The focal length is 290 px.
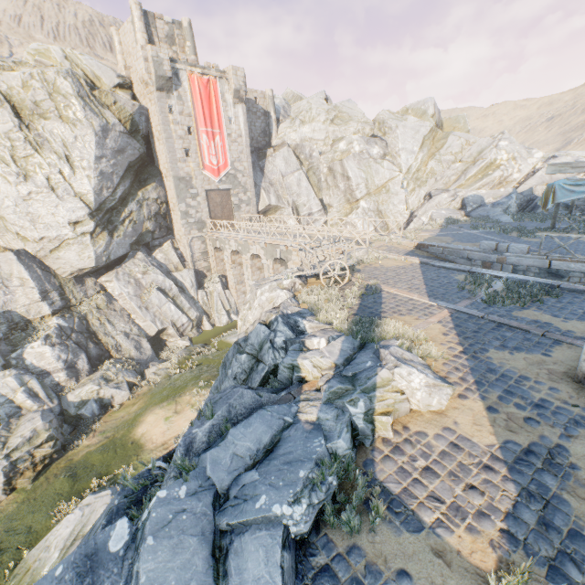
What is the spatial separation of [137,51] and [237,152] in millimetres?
10614

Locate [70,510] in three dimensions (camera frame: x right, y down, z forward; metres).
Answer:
(-9.06, 8.91, 11.96)

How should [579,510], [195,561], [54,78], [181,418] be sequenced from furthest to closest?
[54,78], [181,418], [579,510], [195,561]

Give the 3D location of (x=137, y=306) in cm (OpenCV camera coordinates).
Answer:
(-1265, 116, 2389)

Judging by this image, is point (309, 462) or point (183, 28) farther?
point (183, 28)

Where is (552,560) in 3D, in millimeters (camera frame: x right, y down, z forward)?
(2886, 2977, 3246)

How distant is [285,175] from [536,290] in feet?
99.7

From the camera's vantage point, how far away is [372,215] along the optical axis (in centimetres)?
3412

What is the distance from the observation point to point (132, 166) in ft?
82.4

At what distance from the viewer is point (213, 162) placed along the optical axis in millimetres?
28234

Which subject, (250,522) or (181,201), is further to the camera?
(181,201)

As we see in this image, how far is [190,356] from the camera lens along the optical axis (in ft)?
71.5

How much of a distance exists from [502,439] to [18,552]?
54.6ft

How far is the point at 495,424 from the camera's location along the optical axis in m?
5.02

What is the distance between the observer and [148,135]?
26734 millimetres

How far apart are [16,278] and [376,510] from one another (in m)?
25.7

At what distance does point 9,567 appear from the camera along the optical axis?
10.3 m

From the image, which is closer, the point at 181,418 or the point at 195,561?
the point at 195,561

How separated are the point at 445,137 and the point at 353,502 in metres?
40.9

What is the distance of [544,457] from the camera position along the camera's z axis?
4395 mm

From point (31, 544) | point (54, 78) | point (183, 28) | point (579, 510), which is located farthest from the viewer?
point (183, 28)

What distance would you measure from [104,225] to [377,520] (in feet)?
86.2

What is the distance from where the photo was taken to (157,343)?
81.1ft
